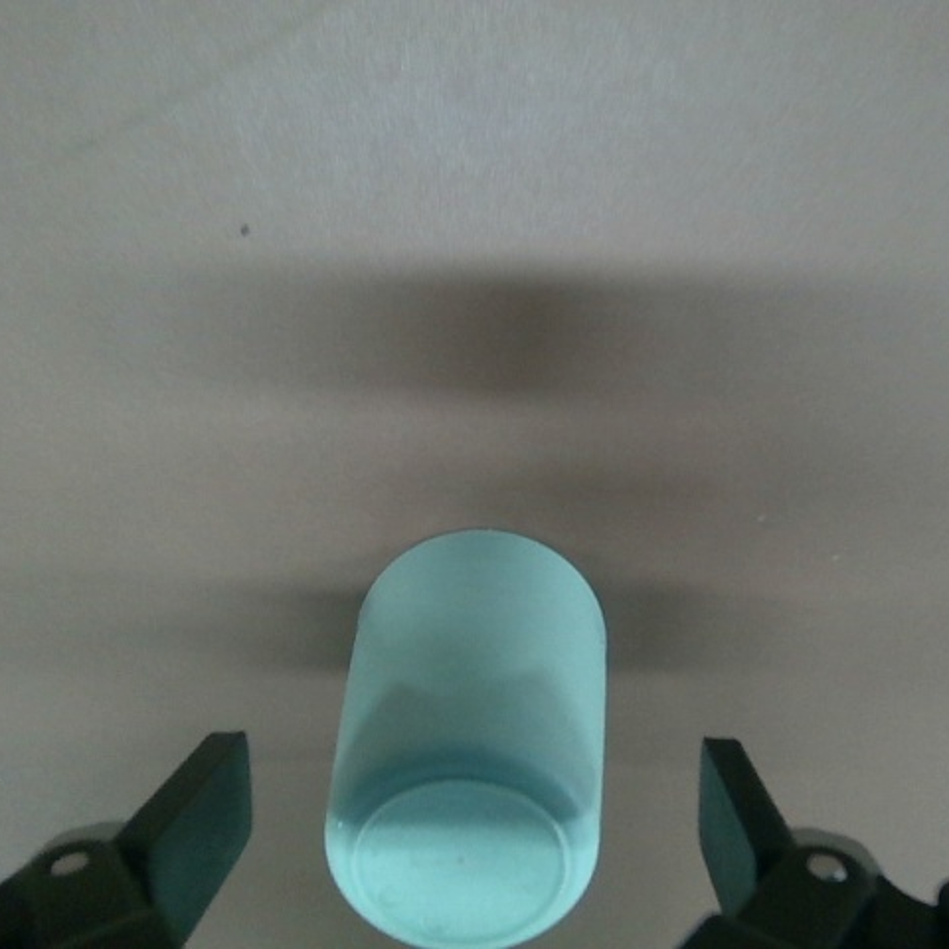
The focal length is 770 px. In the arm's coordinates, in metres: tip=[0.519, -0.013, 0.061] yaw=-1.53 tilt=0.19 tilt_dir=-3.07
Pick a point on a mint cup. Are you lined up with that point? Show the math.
Mint cup: pixel (463, 811)
Spot straight below the gripper: (482, 756)
Gap right in the image: about -0.002 m
Gap up in the image: about 0.004 m
Image right, in the arm's axes = (cos(yaw), sin(yaw)) = (cos(-1.53), sin(-1.53)) = (0.041, -0.999)
Image up, in the arm's axes = (-sin(yaw), cos(yaw)) = (0.999, 0.041)
Move = gap right * image right + gap up * image up = -0.002 * (0.041, -0.999) + 0.004 * (0.999, 0.041) = (0.004, 0.002) m
Goal = tip + move = (0.519, -0.013) + (0.004, 0.002) = (0.523, -0.011) m
Length of the move = sqrt(0.004^2 + 0.002^2) = 0.004 m
Lined up (within 0.02 m)? 0.004 < 0.02, so yes
